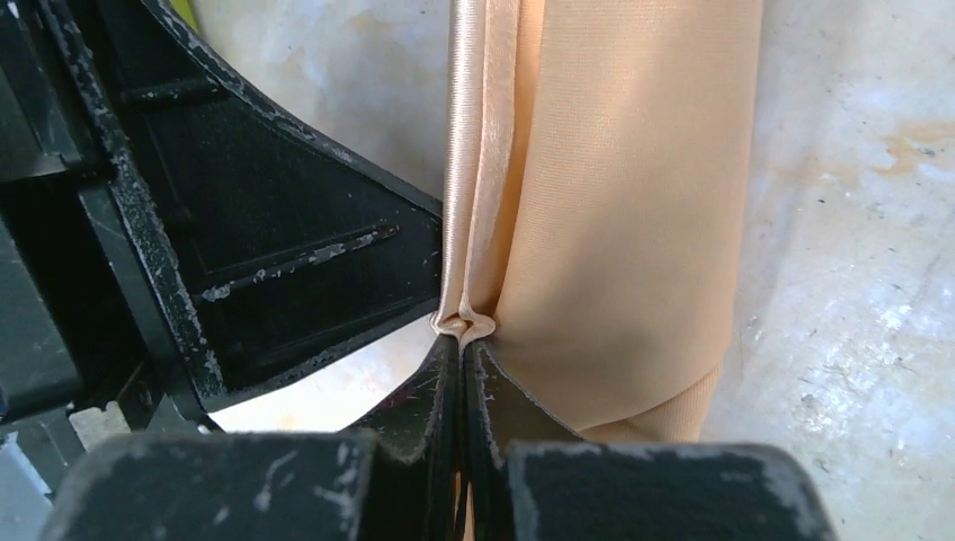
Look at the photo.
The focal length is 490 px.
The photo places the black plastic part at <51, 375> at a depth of 8 cm.
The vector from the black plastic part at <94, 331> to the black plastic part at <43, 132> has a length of 3 cm.
